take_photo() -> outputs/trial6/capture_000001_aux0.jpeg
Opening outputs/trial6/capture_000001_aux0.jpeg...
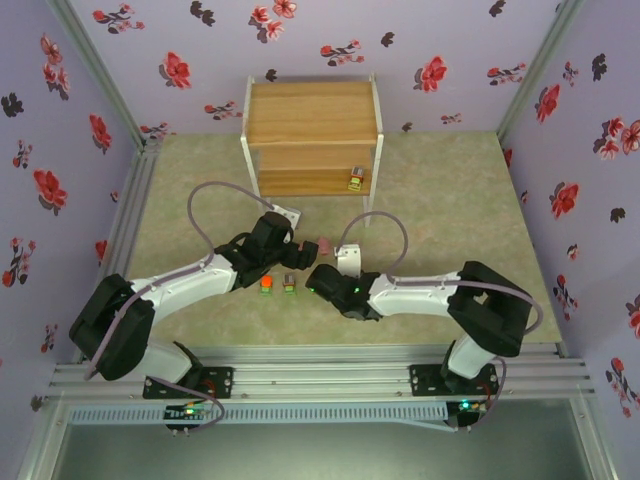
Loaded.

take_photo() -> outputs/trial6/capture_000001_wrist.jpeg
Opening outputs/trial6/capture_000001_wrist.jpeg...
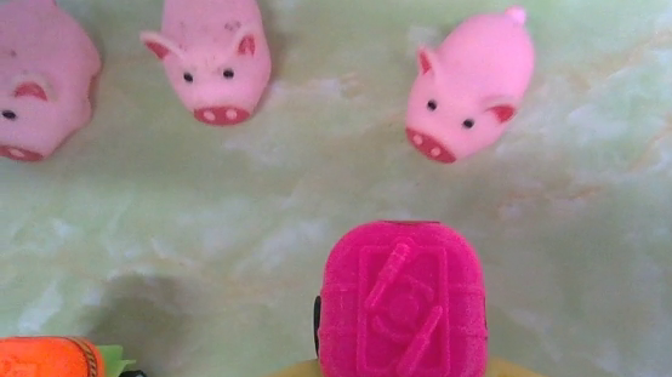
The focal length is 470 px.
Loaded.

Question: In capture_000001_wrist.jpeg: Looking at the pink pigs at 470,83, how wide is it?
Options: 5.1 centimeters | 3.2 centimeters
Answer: 3.2 centimeters

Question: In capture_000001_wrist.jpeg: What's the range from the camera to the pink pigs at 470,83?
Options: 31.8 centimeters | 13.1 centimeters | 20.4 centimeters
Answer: 13.1 centimeters

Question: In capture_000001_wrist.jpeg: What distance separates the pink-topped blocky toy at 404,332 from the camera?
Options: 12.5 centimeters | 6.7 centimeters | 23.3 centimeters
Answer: 6.7 centimeters

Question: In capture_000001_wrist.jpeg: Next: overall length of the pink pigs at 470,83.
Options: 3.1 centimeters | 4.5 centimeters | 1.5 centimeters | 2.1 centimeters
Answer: 4.5 centimeters

